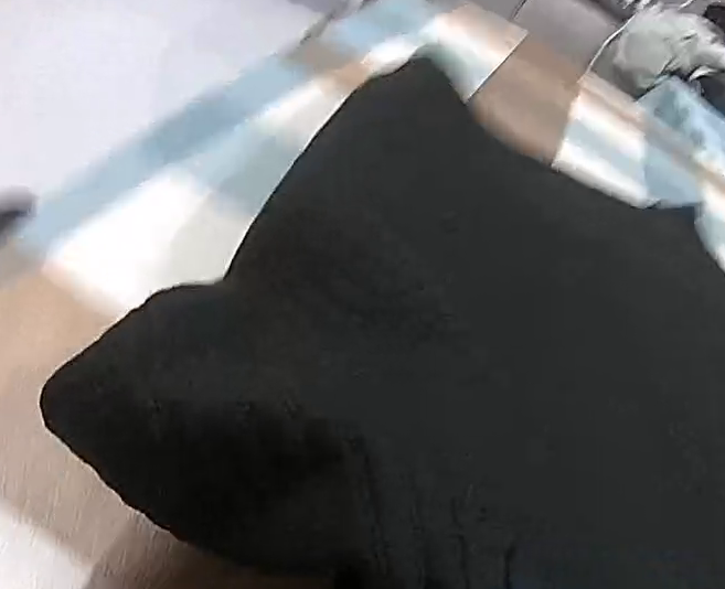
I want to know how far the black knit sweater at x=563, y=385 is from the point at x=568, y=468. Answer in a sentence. The straight-line distance between the black knit sweater at x=563, y=385 and the point at x=568, y=468 is 3.2cm.
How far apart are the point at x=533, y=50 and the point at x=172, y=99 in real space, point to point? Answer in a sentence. The distance separating the point at x=533, y=50 and the point at x=172, y=99 is roughly 93.5cm.
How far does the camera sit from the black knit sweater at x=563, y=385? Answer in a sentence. Seen from the camera, the black knit sweater at x=563, y=385 lies at a depth of 21.2cm.
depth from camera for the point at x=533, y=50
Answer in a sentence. In this image, the depth of the point at x=533, y=50 is roughly 67.3cm.
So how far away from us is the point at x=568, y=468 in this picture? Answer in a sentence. The point at x=568, y=468 has a depth from the camera of 18.9cm.
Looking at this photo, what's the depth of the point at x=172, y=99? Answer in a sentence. From the look of it, the point at x=172, y=99 is 138.4cm from the camera.
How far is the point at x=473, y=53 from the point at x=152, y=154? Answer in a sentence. The distance from the point at x=473, y=53 to the point at x=152, y=154 is 37.3cm.
